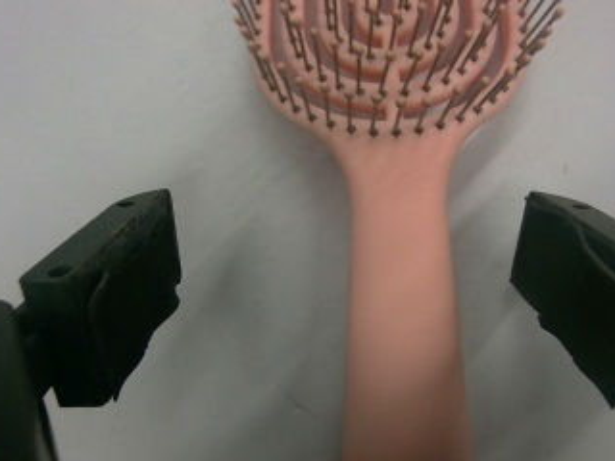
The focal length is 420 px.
Input: How much distance separates the camera from pixel column 279, row 436 (centimetres)?
Output: Approx. 10.5 centimeters
Input: Is pixel column 366, row 413 less than 5 centimeters away from where the picture was taken?
Output: No
Input: Is pixel column 318, row 271 more distant from the camera than 5 centimeters?
Output: Yes
Input: camera to pixel column 147, row 168 longer than camera to pixel column 479, row 70?
Output: Yes
Input: how far is it pixel column 479, row 70 to pixel column 147, row 168
(Unit: centimetres)
Output: Approx. 9.0 centimeters
Input: I want to know how far pixel column 243, row 415 is from the camera. (Unit: centimetres)
Output: Approx. 10.6 centimeters
Input: Compute the norm of the vector from pixel column 225, row 417 to pixel column 366, row 413. (Unit: centimetres)
Output: Approx. 4.3 centimeters
Input: How far back from the lens is pixel column 225, row 417 (centimetres)?
Output: Approx. 10.7 centimeters
